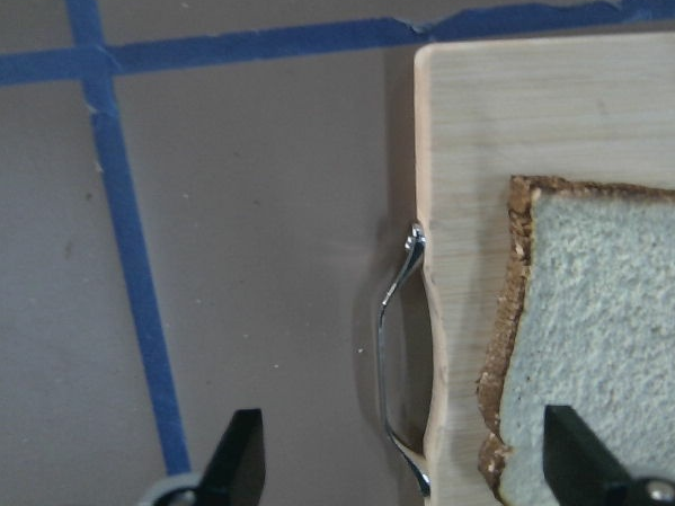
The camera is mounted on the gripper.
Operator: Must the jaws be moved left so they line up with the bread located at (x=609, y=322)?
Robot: No.
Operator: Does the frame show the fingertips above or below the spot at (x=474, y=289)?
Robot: Below.
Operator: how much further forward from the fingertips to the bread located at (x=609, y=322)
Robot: Approx. 1.0 in.
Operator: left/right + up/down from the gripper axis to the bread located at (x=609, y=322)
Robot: Right: 2.9 in and up: 1.0 in.
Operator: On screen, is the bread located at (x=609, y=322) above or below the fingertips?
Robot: Above.
